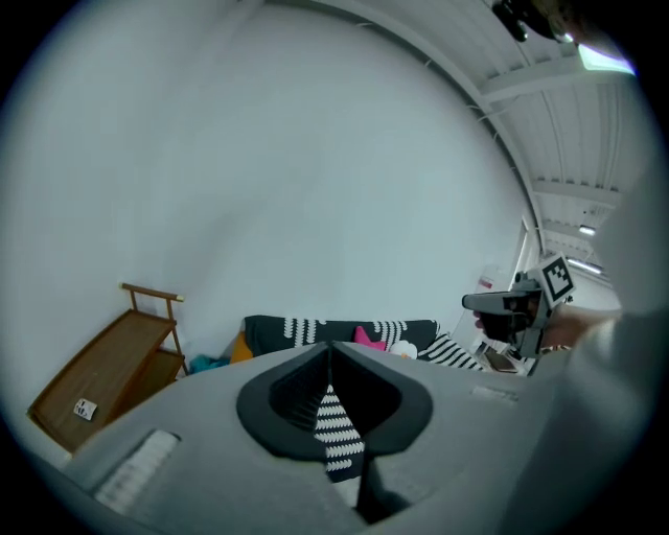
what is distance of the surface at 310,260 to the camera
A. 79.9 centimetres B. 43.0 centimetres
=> A
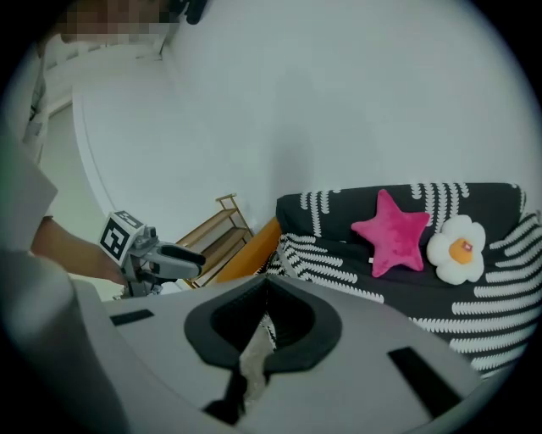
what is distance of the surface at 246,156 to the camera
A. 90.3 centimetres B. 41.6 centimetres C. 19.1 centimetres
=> A
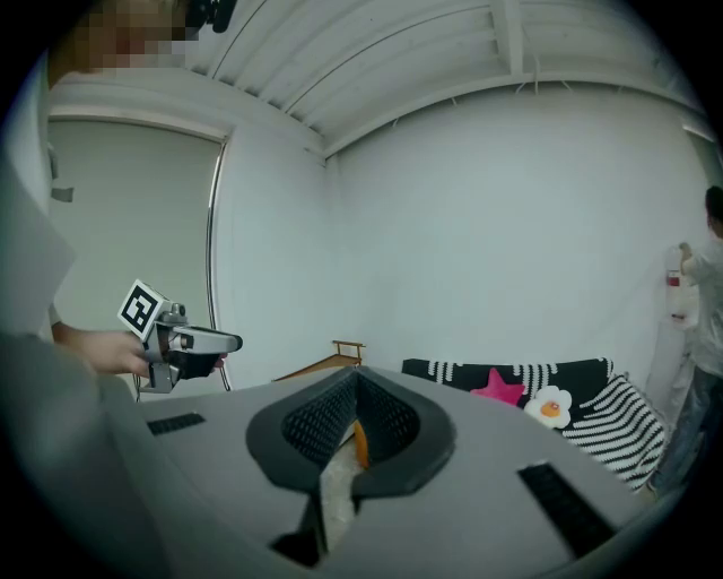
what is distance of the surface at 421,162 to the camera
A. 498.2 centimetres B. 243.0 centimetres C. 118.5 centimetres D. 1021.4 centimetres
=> C
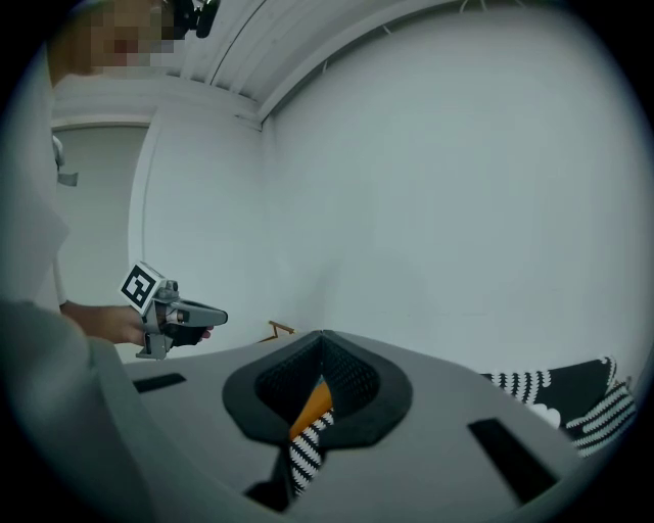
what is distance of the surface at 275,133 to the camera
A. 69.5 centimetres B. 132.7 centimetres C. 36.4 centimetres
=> B
